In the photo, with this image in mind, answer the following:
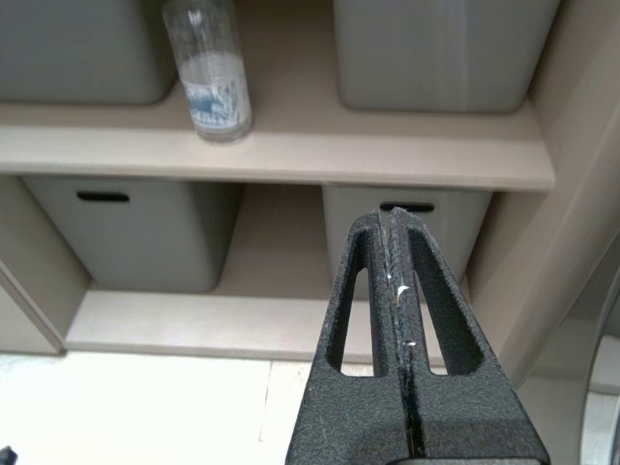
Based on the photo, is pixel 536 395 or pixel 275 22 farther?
pixel 275 22

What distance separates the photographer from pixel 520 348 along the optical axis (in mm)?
713

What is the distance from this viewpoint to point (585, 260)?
553 millimetres

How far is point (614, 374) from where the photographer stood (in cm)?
39.6

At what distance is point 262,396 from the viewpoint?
0.85 m

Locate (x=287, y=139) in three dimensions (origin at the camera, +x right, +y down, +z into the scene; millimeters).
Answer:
(-27, -113, 602)

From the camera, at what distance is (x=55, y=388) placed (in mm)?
878

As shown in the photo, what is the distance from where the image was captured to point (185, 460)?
30.99 inches

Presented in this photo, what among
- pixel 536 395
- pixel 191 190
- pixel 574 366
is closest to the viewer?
pixel 574 366

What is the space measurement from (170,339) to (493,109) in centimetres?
65.8

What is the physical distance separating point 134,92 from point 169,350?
1.545 feet

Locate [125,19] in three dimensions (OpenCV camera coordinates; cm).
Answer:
(-20.1, -23.3, 55.8)

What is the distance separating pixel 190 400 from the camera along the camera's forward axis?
0.85 metres

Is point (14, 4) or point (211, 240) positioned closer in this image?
point (14, 4)

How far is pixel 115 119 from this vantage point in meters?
0.64

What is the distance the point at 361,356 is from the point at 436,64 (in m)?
0.52

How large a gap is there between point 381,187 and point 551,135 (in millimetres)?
230

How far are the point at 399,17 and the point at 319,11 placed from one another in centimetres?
33.9

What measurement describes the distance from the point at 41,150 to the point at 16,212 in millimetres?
205

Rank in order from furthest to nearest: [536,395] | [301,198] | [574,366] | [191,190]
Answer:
[301,198]
[191,190]
[536,395]
[574,366]

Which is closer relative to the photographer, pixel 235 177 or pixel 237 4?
pixel 235 177

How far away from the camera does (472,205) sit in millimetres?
712

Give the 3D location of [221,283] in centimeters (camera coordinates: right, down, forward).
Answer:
(-17.1, 9.8, 97.1)
